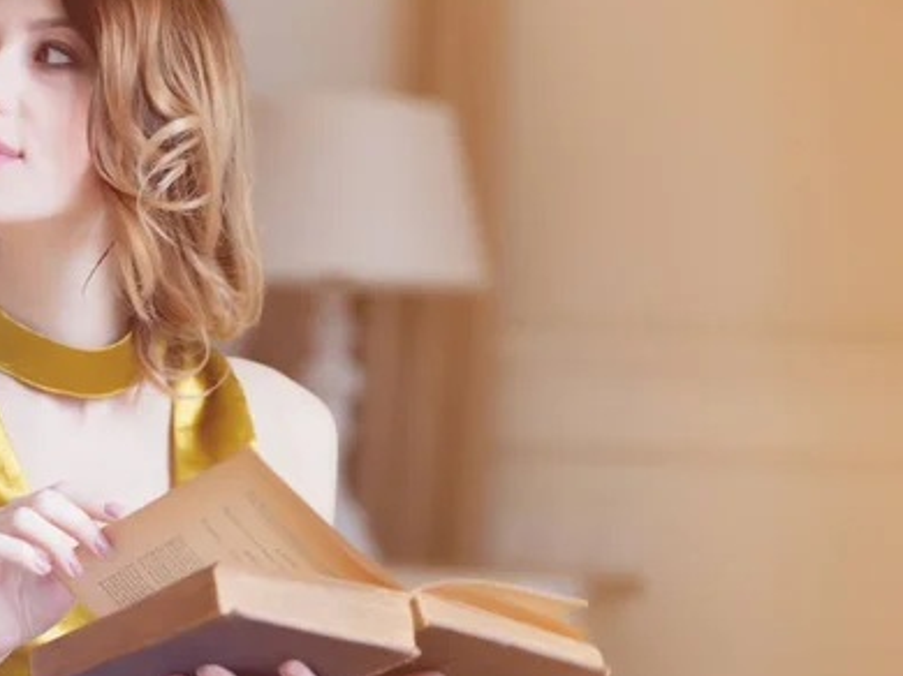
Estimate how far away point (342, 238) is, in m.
2.773
